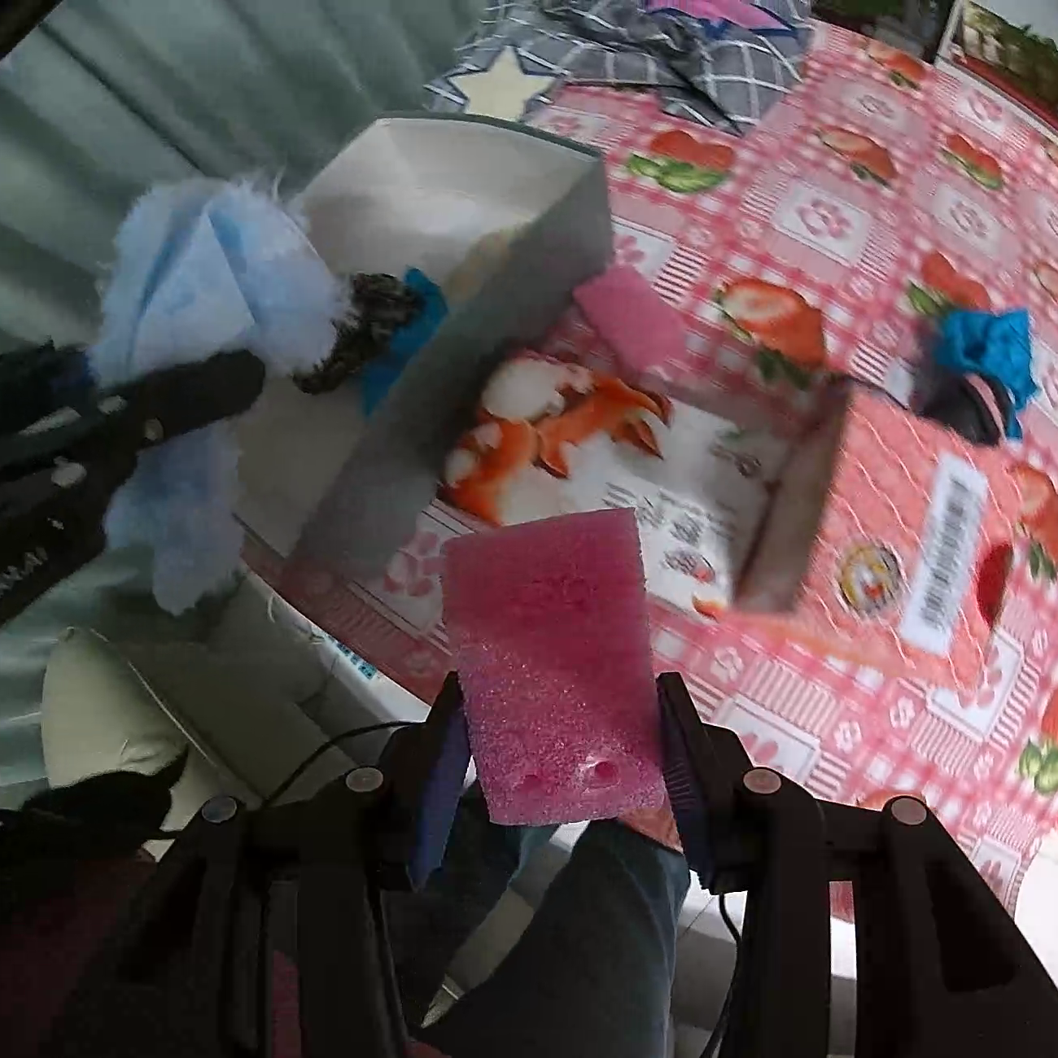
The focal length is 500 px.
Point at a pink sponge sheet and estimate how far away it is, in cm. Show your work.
Location: (543, 604)
Edge pixels: (461, 683), (650, 657)
Size in the image = √((650 − 461)² + (683 − 657)²) = 191 px
True size ≈ 4.1 cm
Depth = focal length × true size / size in the image = 500 × 4.1 / 191 = 10.7 cm
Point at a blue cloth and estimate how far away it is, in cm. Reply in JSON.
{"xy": [968, 347], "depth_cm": 22.9}
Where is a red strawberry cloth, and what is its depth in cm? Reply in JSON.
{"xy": [841, 203], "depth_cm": 28.3}
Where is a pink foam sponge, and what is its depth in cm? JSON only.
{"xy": [642, 328], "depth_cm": 27.7}
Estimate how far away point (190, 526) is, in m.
0.117
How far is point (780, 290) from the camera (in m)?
0.286
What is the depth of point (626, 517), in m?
0.102
